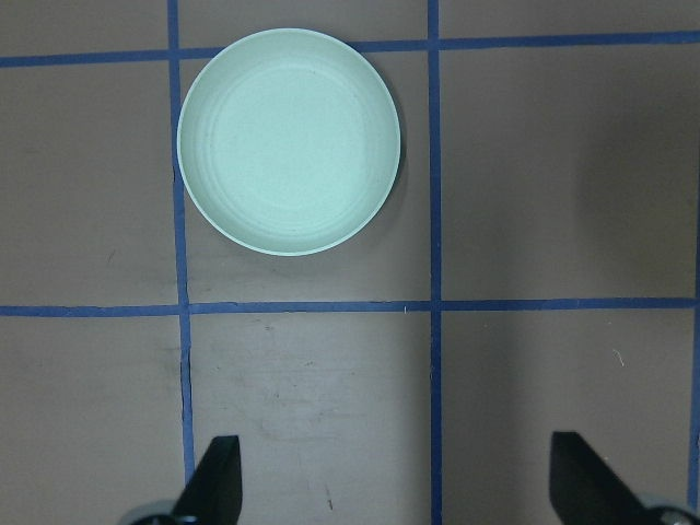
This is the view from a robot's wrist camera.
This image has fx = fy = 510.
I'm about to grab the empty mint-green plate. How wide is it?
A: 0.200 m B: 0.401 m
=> A
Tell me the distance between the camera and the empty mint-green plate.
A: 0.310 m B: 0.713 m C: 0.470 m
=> C
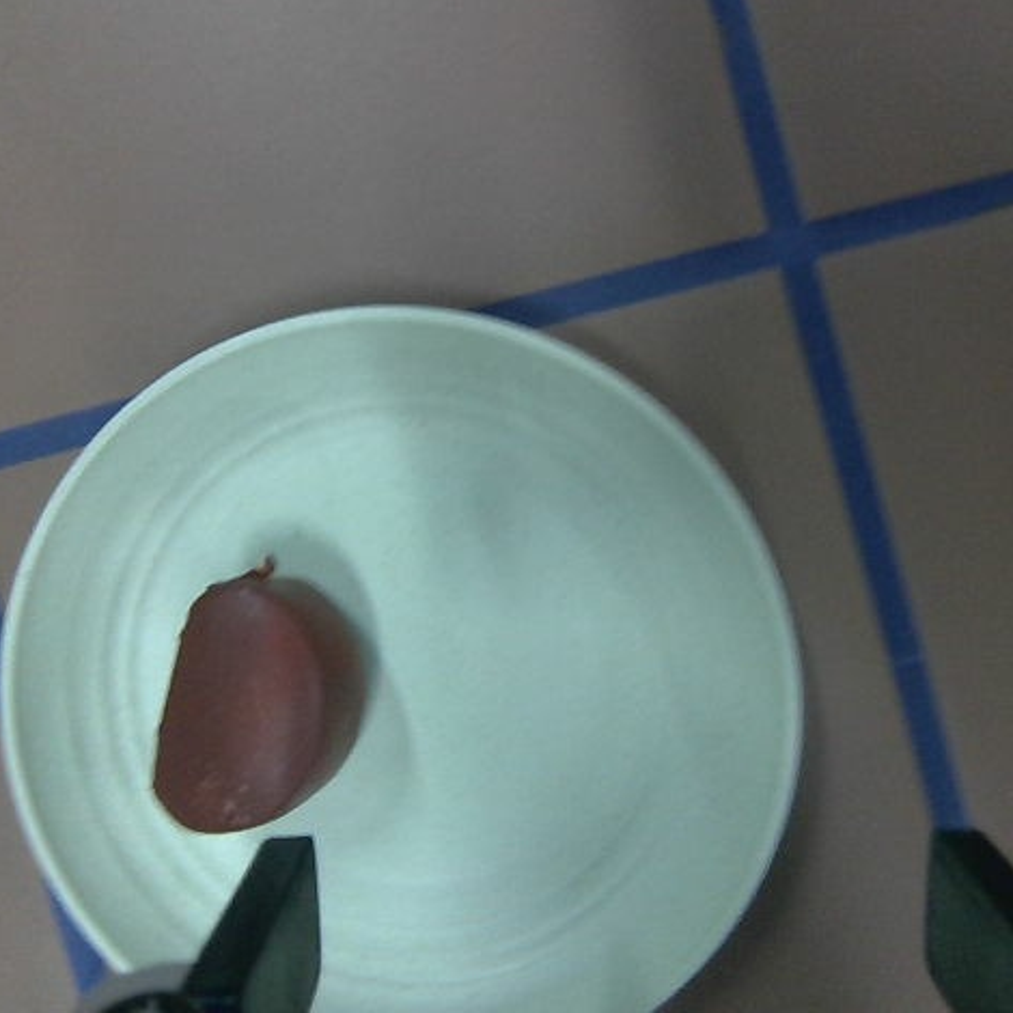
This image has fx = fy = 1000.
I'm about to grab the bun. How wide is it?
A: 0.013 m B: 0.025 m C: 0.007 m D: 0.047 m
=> D
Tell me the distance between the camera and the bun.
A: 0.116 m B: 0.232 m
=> B
